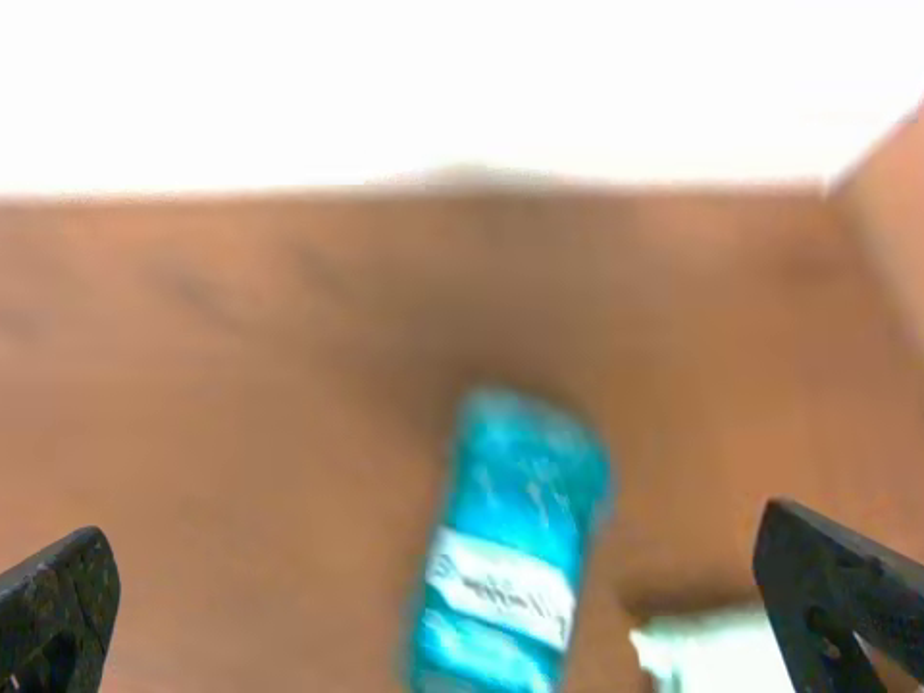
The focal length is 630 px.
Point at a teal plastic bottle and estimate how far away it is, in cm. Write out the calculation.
Pixel: (513, 539)
Edges: (434, 535), (584, 571)
Size in pixels = sqrt((584 - 434)^2 + (571 - 535)^2) = 154 px
Physical size ≈ 7.4 cm
Distance from the camera = focal length * physical size / size in pixels = 630 * 7.4 / 154 = 30.3 cm
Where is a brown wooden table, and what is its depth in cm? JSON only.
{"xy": [99, 347], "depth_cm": 32.6}
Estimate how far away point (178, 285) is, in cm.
34.8
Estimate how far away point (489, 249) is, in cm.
39.5
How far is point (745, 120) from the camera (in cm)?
41.1
